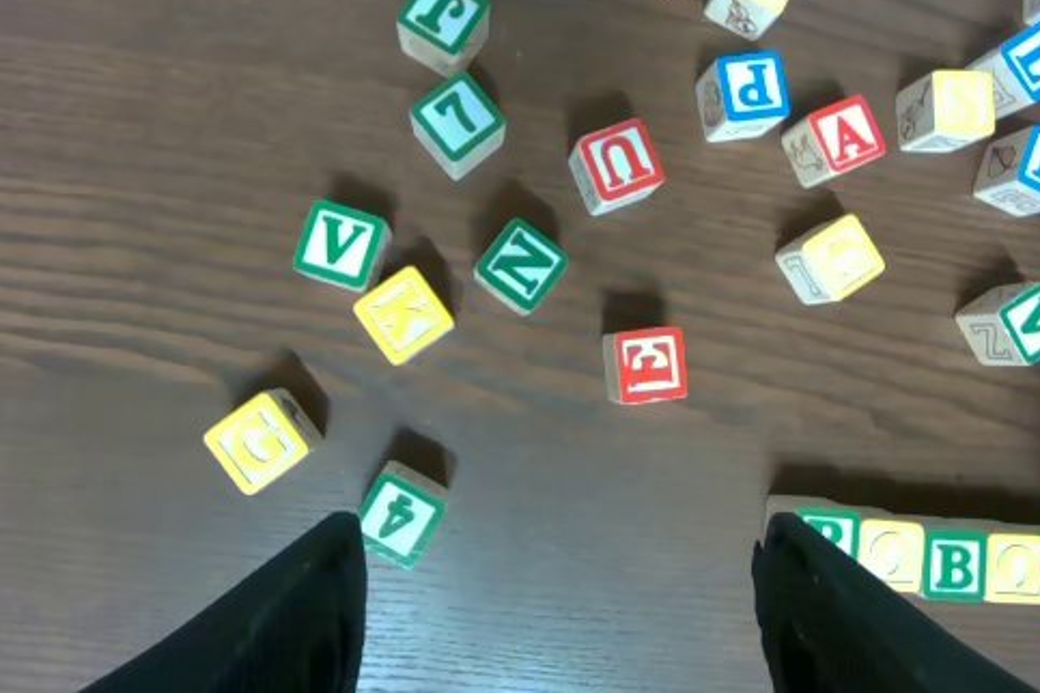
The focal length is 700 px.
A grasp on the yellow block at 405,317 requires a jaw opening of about 0.029 m.
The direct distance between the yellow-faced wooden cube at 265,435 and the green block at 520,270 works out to 0.120 m.
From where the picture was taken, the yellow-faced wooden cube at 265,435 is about 0.274 m away.
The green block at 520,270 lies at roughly 0.291 m from the camera.
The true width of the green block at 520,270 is 0.029 m.
